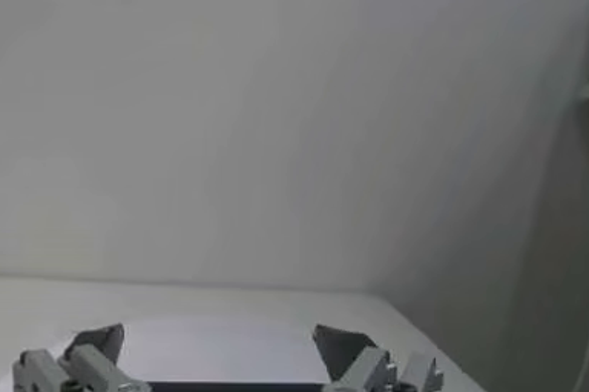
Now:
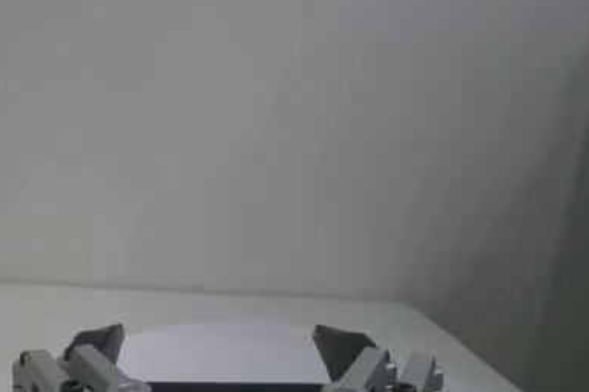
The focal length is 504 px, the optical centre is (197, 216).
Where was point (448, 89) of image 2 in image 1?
[420, 86]
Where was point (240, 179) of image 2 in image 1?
[214, 175]
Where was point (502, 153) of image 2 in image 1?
[473, 150]
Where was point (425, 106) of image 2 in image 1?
[398, 102]
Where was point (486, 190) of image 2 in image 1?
[458, 186]
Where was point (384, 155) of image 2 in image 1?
[356, 151]
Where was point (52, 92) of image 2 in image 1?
[27, 87]
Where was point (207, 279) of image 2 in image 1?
[183, 272]
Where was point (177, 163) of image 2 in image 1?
[151, 158]
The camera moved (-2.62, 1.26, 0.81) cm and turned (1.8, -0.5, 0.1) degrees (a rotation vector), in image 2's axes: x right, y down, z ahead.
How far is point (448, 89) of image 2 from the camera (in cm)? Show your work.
Same point in image 1: (420, 86)
Lens distortion: small
Corrected for the turn = (420, 86) rotated by (-1.8, 0.5, -0.1) degrees = (423, 102)
Parallax in x = 423 - 448 = -25 px
Pixels from centre = 423 - 197 = 226 px
Depth = (focal length × move right - pixels from centre × move ahead) / parallax = (504 × (-2.62) - 226 × 0.81) / (-25) = (-1320.48 - 183.06) / (-25) = -1503.54 / (-25) = 60.1 cm
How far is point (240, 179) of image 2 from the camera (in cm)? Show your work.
Same point in image 1: (214, 175)
Lens distortion: small
Corrected for the turn = (214, 175) rotated by (-1.8, 0.5, -0.1) degrees = (218, 191)
Parallax in x = 218 - 240 = -22 px
Pixels from centre = 218 - 197 = 21 px
Depth = (focal length × move right - pixels from centre × move ahead) / parallax = (504 × (-2.62) - 21 × 0.81) / (-22) = (-1320.48 - 17.01) / (-22) = -1337.49 / (-22) = 60.8 cm
